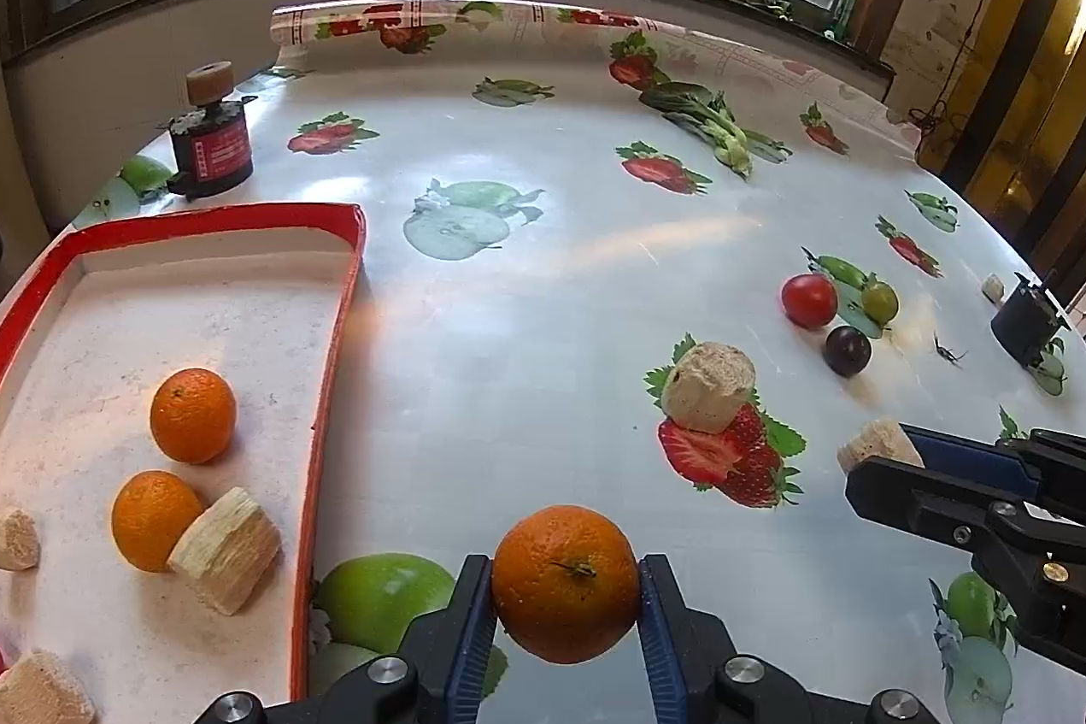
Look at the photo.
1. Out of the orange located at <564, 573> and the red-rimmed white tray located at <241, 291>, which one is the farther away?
the red-rimmed white tray
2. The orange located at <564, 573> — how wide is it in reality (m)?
0.032 m
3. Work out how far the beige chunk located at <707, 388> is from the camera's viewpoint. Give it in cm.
20.7 cm
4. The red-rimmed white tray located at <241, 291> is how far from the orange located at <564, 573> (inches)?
8.8 in
